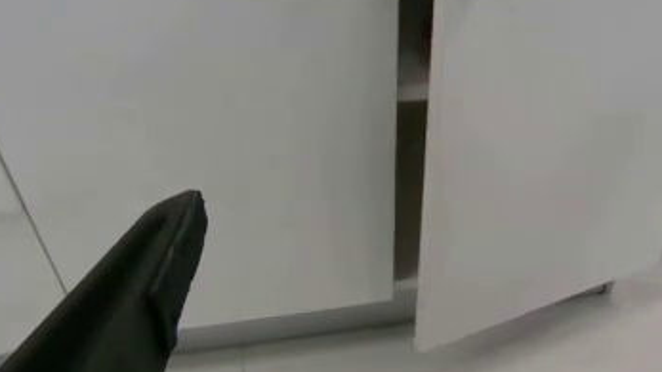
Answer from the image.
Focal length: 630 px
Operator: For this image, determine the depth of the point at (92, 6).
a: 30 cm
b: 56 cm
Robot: b: 56 cm
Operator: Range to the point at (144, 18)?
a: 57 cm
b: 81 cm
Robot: a: 57 cm
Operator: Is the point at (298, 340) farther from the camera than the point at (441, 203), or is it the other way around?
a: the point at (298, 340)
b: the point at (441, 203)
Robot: a: the point at (298, 340)
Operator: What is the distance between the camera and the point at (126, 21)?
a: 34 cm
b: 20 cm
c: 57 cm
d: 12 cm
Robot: c: 57 cm
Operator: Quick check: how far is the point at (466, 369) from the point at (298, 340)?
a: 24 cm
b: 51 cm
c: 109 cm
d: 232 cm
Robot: a: 24 cm
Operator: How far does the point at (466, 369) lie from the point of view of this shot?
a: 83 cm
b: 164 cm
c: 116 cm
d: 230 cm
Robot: a: 83 cm
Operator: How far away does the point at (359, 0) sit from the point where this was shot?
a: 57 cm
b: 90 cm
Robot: a: 57 cm
